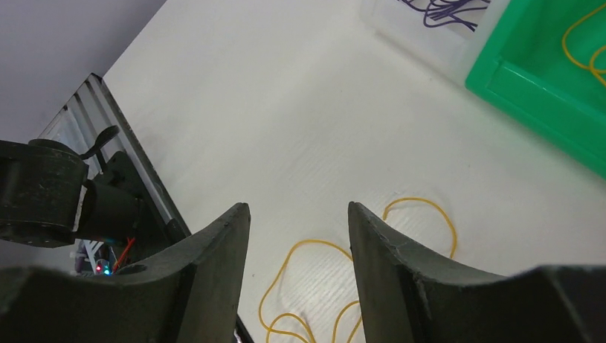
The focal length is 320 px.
As far as I can tell, pixel column 21, row 9 is 0.446 m from the camera.
The camera is separated from pixel column 125, row 197 by 0.352 m.
Measured in 3D, the distance from pixel column 21, row 9 to pixel column 431, row 138 is 0.570 m.
Relative to the camera, pixel column 350, row 226 sits at a depth of 0.145 m.
Looking at pixel column 227, row 236 and pixel column 431, row 138, what sits nearer the lens is pixel column 227, row 236.
